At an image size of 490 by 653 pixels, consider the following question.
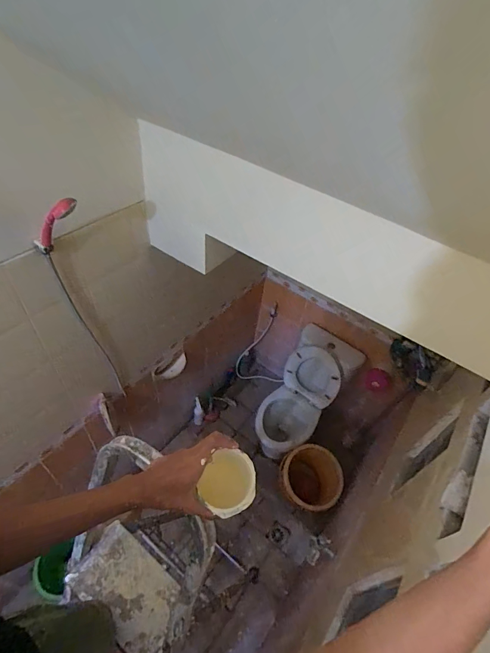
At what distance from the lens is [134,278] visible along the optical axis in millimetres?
1349

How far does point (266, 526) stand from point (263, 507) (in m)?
0.100

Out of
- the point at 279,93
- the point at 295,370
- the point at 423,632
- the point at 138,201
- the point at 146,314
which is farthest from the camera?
the point at 295,370

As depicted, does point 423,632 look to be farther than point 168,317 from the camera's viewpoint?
No

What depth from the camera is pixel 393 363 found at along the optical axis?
73.31 inches

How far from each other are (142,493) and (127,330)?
111.9 centimetres

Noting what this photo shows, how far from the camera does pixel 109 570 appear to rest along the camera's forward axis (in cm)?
82.3

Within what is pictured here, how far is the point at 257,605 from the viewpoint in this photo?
1707 mm

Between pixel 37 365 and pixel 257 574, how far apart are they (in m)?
1.496

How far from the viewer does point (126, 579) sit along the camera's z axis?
818 millimetres

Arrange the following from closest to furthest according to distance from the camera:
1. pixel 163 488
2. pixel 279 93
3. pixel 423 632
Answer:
pixel 423 632 → pixel 163 488 → pixel 279 93

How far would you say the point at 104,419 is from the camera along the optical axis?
56.51 inches

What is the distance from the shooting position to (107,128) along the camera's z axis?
32.98 inches

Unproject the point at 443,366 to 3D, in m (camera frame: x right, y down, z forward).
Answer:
(0.919, 0.186, 1.626)

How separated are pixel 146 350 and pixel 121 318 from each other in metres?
0.203

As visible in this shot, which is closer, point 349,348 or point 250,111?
point 250,111

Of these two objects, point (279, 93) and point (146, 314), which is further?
point (146, 314)

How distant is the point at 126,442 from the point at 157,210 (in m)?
0.744

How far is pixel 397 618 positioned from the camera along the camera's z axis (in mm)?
278

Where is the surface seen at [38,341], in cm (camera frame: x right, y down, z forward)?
(-65.6, 4.6, 111.8)

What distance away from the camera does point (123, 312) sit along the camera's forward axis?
1.451 metres

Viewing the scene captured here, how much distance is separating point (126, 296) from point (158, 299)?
0.124 m

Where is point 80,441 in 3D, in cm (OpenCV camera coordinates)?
(-69.2, 48.6, 148.1)
